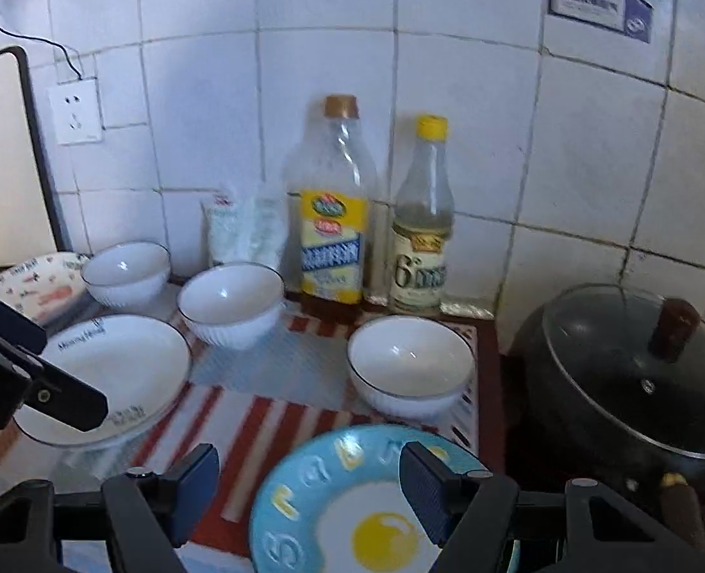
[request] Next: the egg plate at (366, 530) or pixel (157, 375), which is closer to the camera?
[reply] the egg plate at (366, 530)
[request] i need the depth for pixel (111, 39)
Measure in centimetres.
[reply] 49.7cm
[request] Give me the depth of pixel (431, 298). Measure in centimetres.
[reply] 52.5cm
